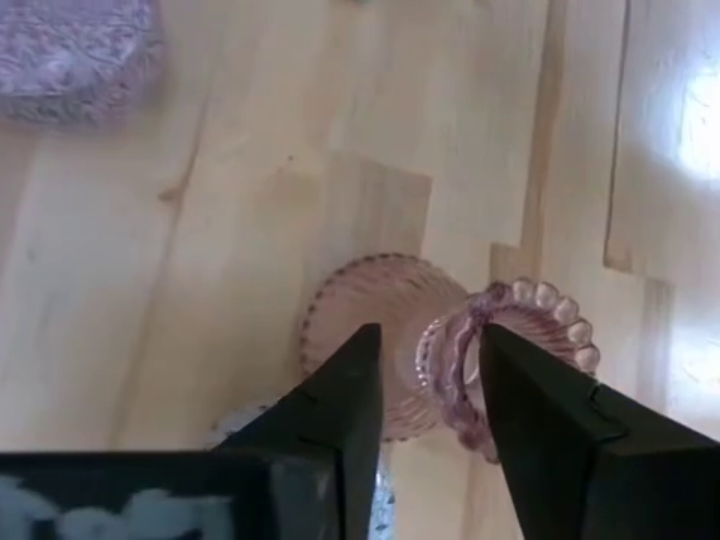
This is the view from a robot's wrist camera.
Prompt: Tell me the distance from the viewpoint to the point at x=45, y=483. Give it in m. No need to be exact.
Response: Around 0.03 m.

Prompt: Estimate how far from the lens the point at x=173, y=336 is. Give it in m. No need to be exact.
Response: Around 0.17 m.

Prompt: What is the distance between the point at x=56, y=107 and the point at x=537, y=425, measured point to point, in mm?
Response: Around 148 mm.

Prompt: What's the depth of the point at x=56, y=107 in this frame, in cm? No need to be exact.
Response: Around 14 cm.

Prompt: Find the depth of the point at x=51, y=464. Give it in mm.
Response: Around 36 mm.

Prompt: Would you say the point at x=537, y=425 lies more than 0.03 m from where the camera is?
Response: Yes.

